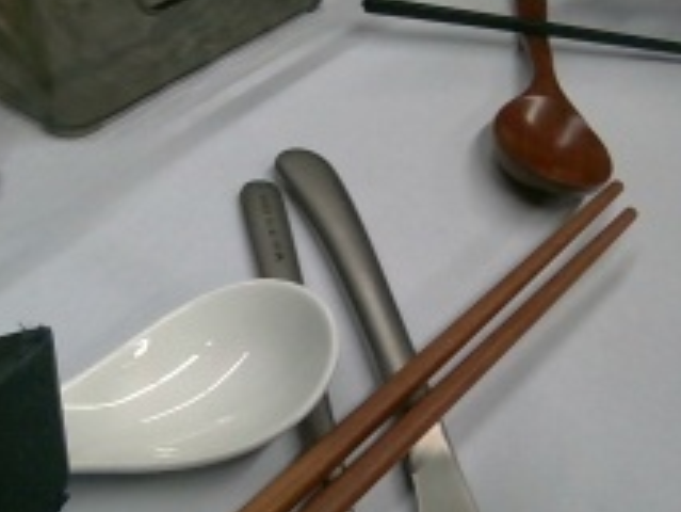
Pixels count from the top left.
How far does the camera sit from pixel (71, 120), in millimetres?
225
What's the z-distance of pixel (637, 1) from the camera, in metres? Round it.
0.37
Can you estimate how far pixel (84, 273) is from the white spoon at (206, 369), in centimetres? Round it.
5
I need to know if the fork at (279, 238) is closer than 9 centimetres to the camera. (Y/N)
N
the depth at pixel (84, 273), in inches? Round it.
7
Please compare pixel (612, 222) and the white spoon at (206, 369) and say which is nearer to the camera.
white spoon at (206, 369)
